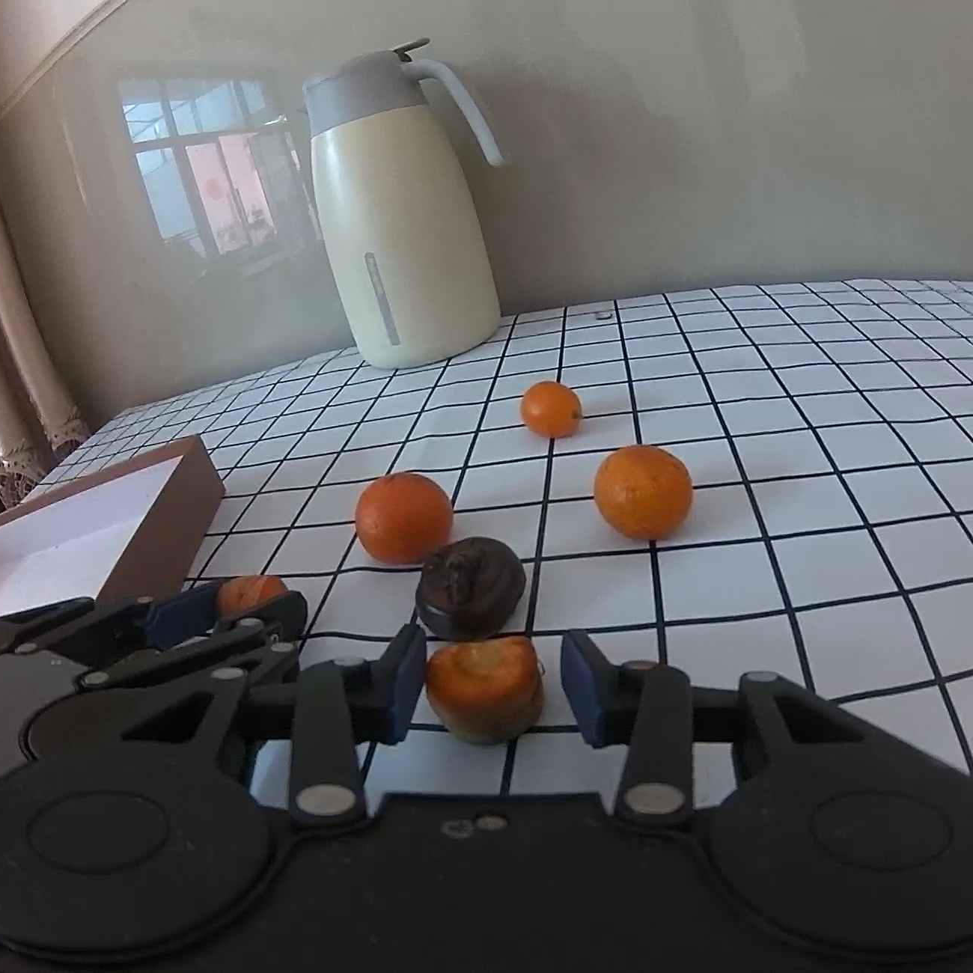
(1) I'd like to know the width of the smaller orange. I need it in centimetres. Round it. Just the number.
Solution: 3
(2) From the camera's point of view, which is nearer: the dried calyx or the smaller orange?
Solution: dried calyx
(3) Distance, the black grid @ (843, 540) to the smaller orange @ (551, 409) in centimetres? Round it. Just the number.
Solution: 16
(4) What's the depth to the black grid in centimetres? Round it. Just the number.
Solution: 19
